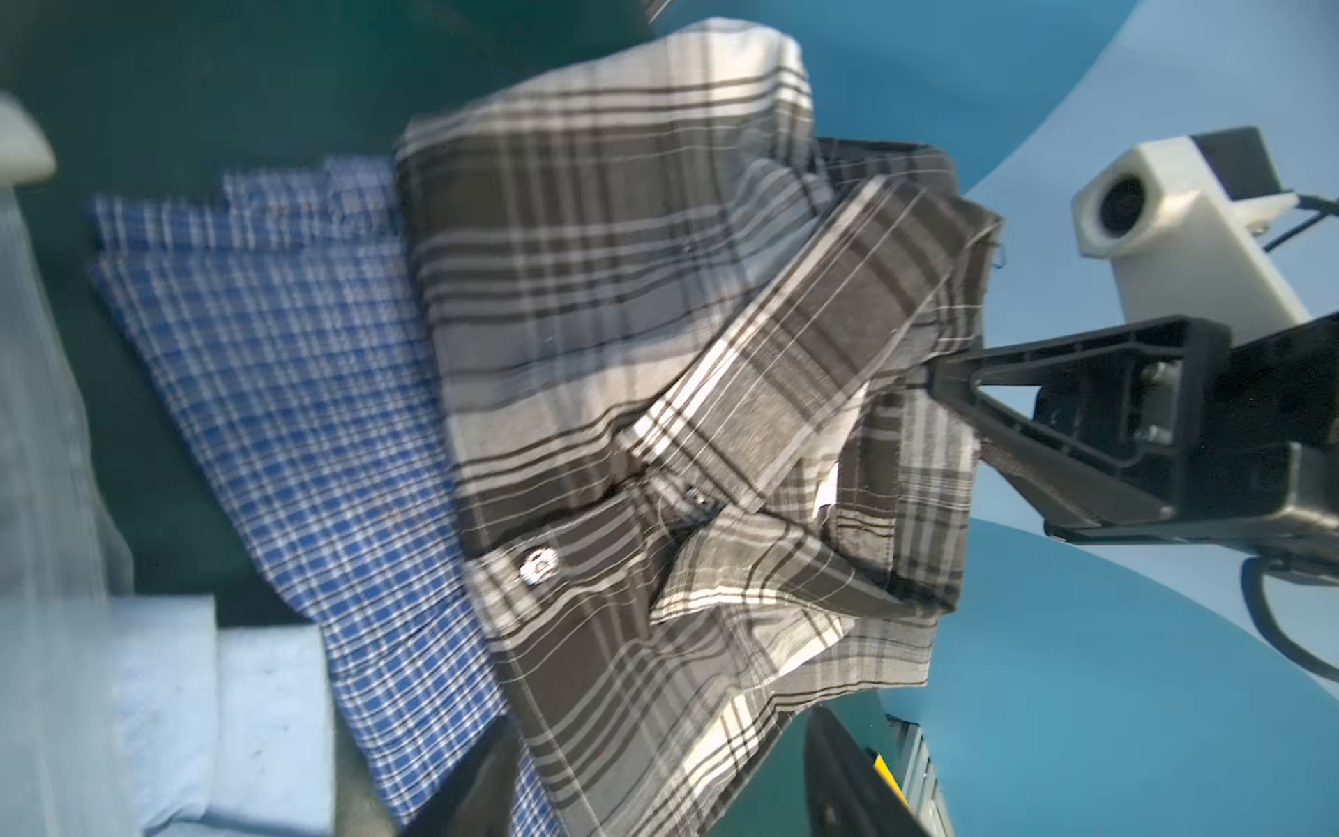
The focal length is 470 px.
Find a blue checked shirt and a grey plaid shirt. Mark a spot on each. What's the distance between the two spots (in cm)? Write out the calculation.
Blue checked shirt: pixel (291, 349), depth ≈ 14.4 cm
Grey plaid shirt: pixel (616, 326), depth ≈ 15.2 cm
Offset in the image plane ≈ 10.0 cm
Depth offset = 15.2 - 14.4 = 0.8 cm
Straight-line distance = √(offset in the image plane² + depth offset²) = √(10.0² + 0.8²) = 10.0 cm
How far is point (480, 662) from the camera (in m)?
0.165
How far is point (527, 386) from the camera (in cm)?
14.6
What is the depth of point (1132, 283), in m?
0.192
